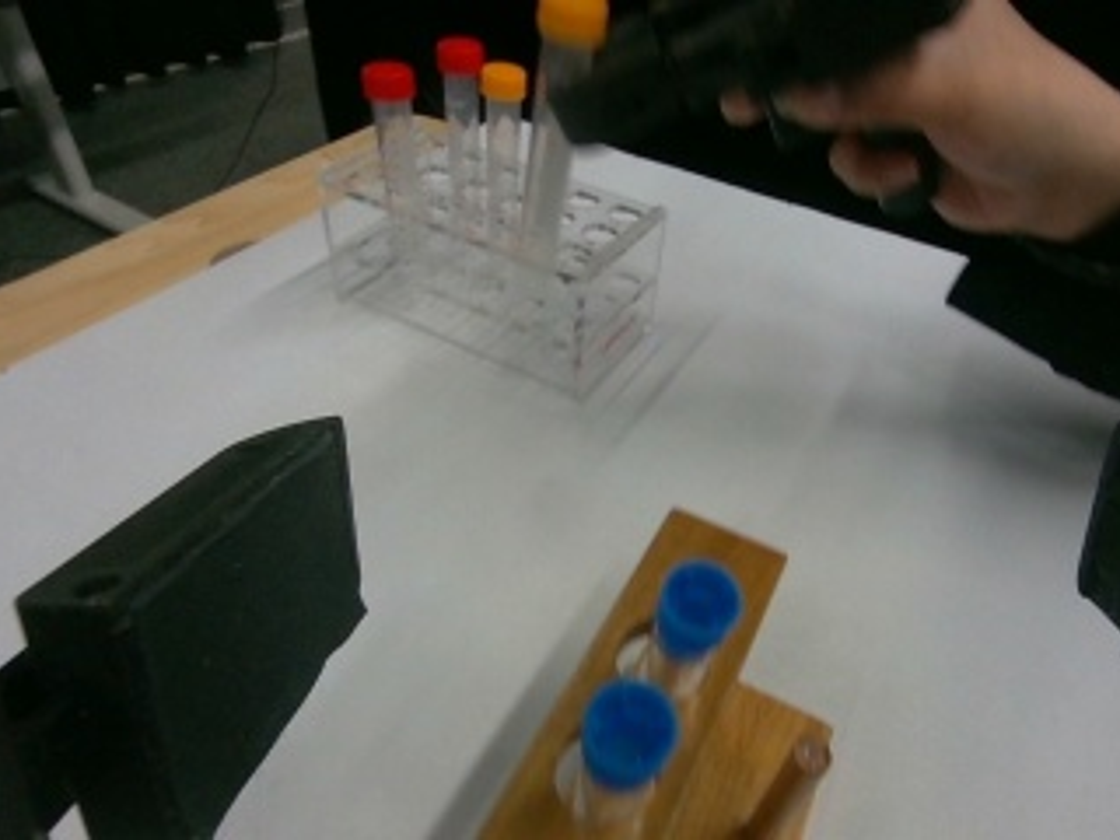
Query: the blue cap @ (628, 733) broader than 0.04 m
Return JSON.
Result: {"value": false}
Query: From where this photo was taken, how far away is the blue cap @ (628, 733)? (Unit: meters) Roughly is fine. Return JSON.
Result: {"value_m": 0.13}
